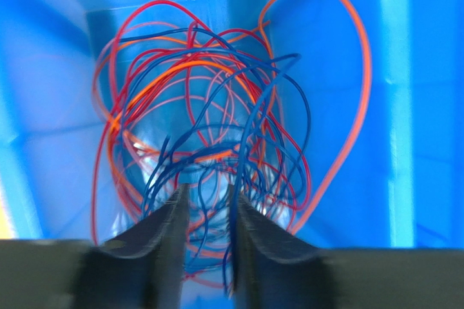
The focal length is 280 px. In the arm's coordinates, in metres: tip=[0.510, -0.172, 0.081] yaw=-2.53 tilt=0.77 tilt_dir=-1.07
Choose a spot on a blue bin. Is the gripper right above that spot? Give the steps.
Blue bin: at (401, 202)
Going straight down, the gripper lands at: (199, 172)
Offset right in the picture ≈ 0.073 m
Offset up in the picture ≈ 0.006 m, after correcting for the viewing angle (in raw pixels, the point is below the landing spot)
Picture right, in the arm's axes = (cos(yaw), sin(yaw)) = (cos(-2.53), sin(-2.53)) = (-0.819, -0.574)
Picture up, in the arm's axes = (-sin(yaw), cos(yaw)) = (0.574, -0.819)
Move = offset right * picture right + offset up * picture up = 0.073 * (-0.819, -0.574) + 0.006 * (0.574, -0.819) = (-0.056, -0.047) m
New position = tip + move = (0.510, -0.172) + (-0.056, -0.047) = (0.454, -0.219) m
Distance to move = sqrt((-0.056)^2 + (-0.047)^2) = 0.073 m
Lined up (within 0.02 m)? 0.073 >= 0.02, so no
